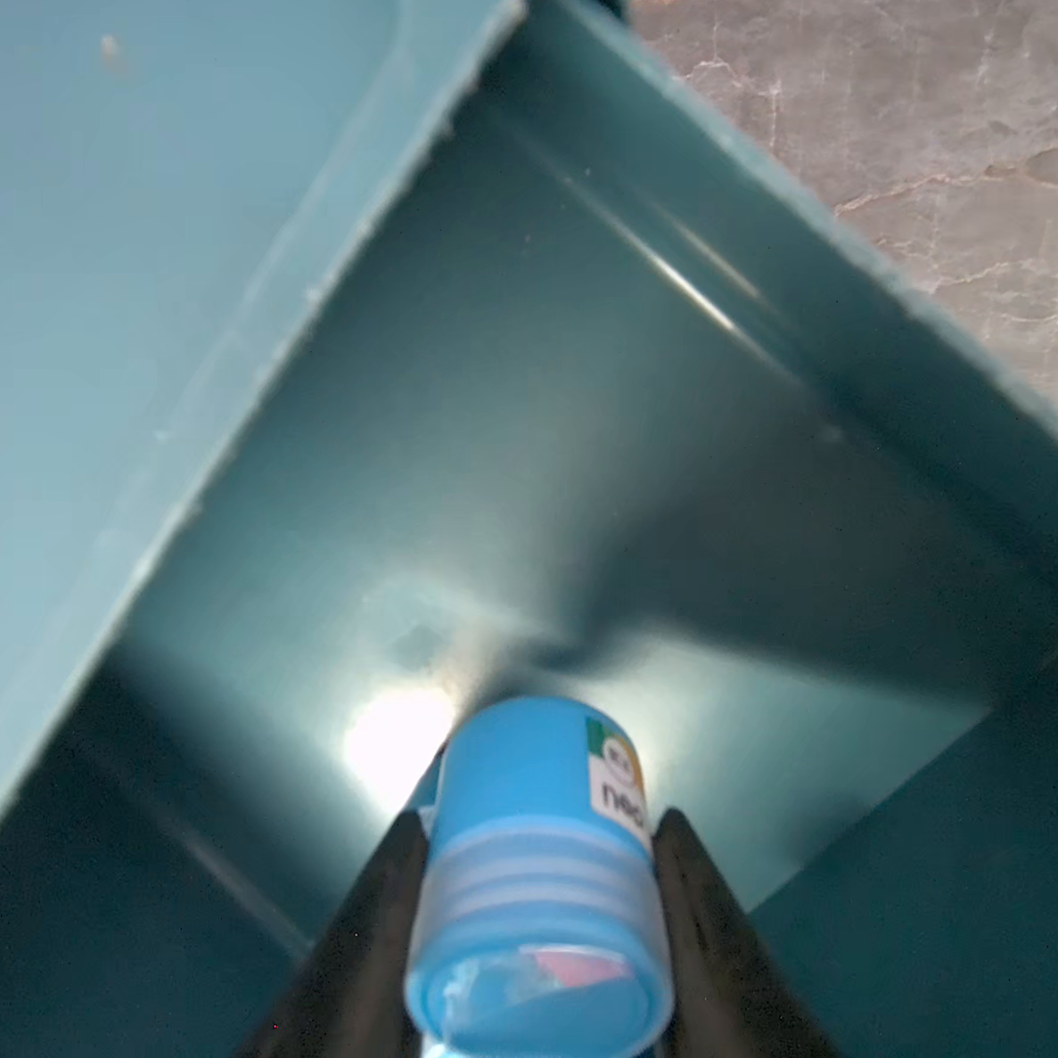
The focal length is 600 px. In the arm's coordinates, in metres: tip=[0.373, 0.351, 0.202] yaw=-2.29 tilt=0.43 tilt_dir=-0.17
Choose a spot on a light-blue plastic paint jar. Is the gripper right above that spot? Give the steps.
Light-blue plastic paint jar: at (537, 948)
Spot straight below the gripper: (535, 851)
Offset right in the picture ≈ 0.007 m
Offset up in the picture ≈ 0.009 m (as if seen from straight overhead; perspective puts the point's pixel below the landing spot)
Picture right, in the arm's axes = (cos(yaw), sin(yaw)) = (cos(-2.29), sin(-2.29)) = (-0.659, -0.752)
Picture up, in the arm's axes = (-sin(yaw), cos(yaw)) = (0.752, -0.659)
Move = offset right × picture right + offset up × picture up = 0.007 × (-0.659, -0.752) + 0.009 × (0.752, -0.659) = (0.002, -0.011) m
New position = tip + move = (0.373, 0.351) + (0.002, -0.011) = (0.375, 0.340) m
Length of the move = √(0.002² + (-0.011)²) = 0.011 m
Lined up (within 0.02 m)? 0.011 < 0.02, so yes
